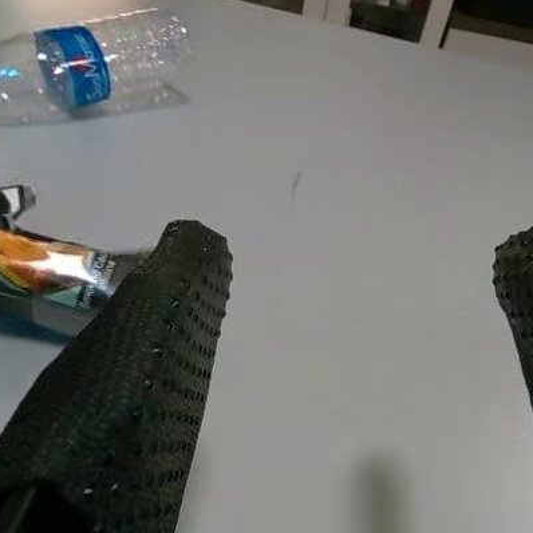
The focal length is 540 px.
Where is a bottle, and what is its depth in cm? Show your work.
Position in the image: (107, 64)
Edges: (47, 30), (64, 119)
Span in the image = sqrt((64 - 47)^2 + (119 - 30)^2) = 91 px
Real span ≈ 5.2 cm
Distance from the camera = focal length * real span / span in the image = 540 * 5.2 / 91 = 30.9 cm
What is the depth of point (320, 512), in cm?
15.5
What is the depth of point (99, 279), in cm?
18.1
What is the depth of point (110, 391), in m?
0.059
